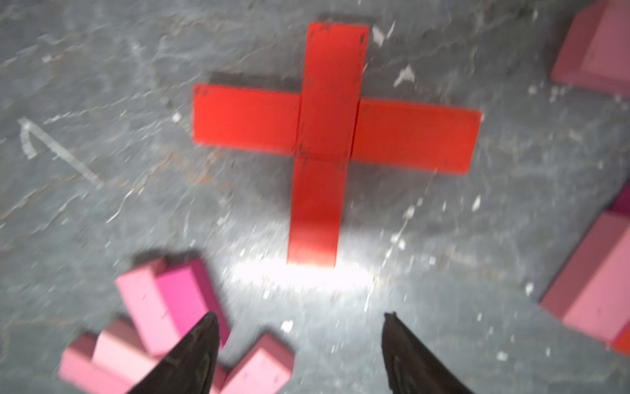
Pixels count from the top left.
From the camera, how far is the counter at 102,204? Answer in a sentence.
It's roughly 0.159 m from the lens.

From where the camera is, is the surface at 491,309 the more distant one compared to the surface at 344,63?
Yes

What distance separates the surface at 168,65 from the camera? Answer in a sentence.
I'd estimate 0.136 m.

